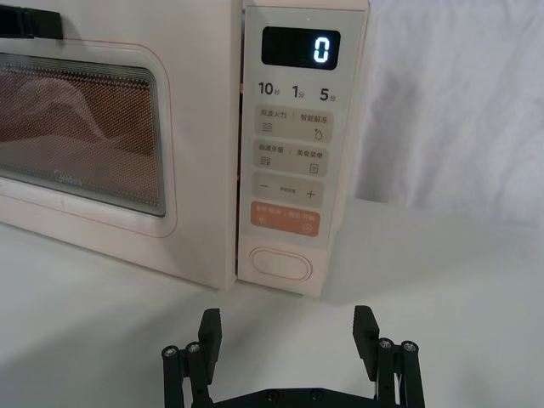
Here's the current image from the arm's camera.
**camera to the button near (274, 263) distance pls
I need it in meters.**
Roughly 0.302 meters.

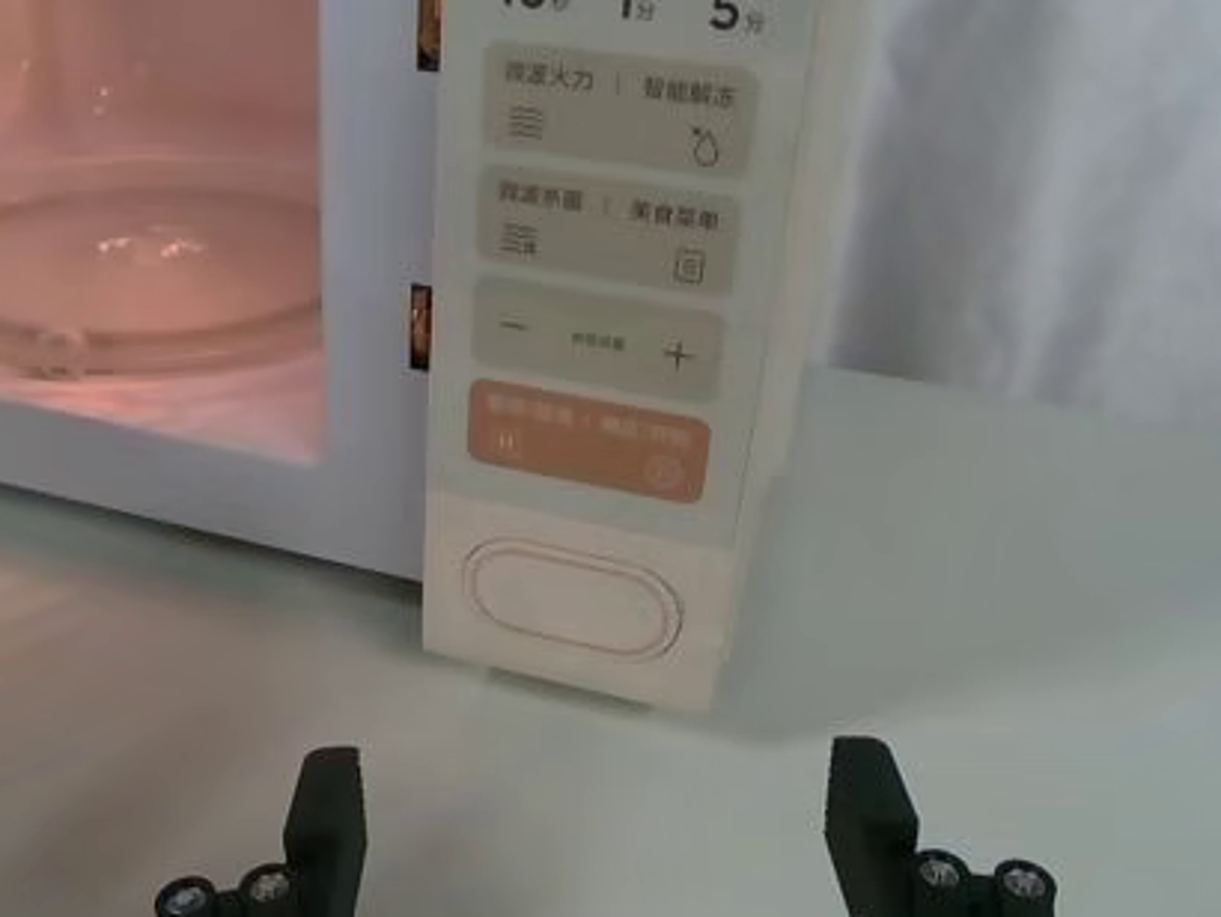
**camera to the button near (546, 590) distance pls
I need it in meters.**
Roughly 0.303 meters.

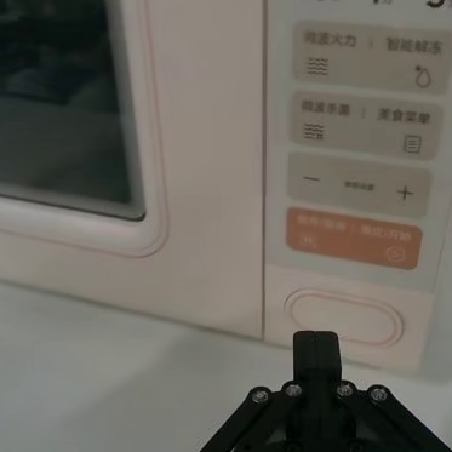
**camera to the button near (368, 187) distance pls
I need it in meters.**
Roughly 0.197 meters.

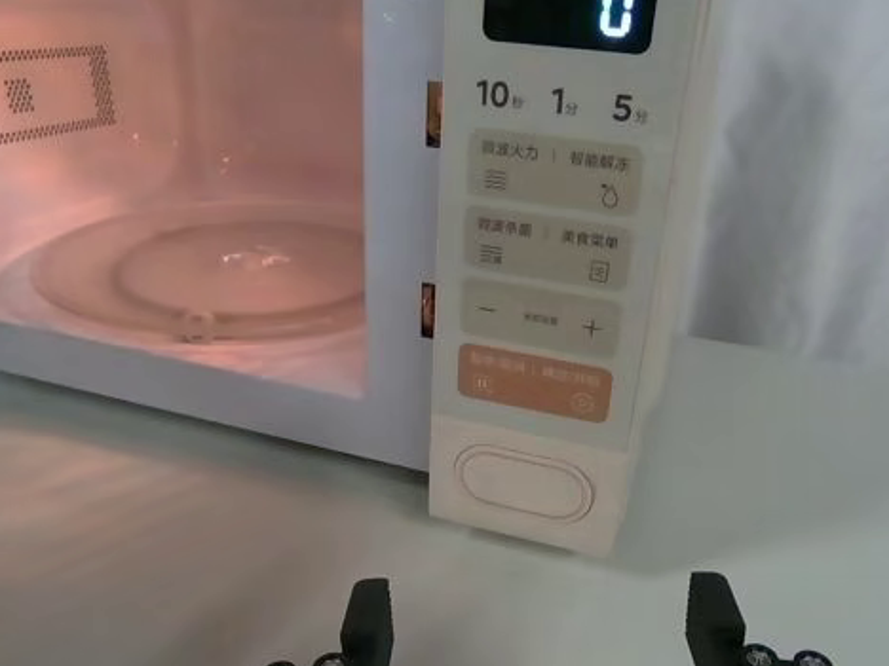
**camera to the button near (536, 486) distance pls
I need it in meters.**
Roughly 0.302 meters.

